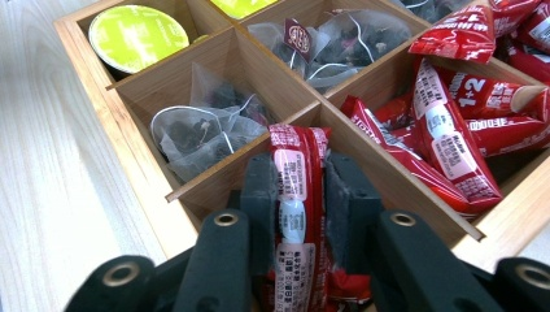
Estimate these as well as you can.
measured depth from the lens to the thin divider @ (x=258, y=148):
9.6 centimeters.
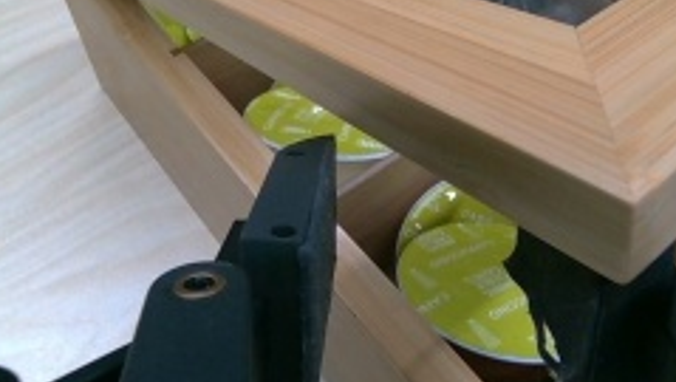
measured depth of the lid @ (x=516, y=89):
7.8 centimeters.
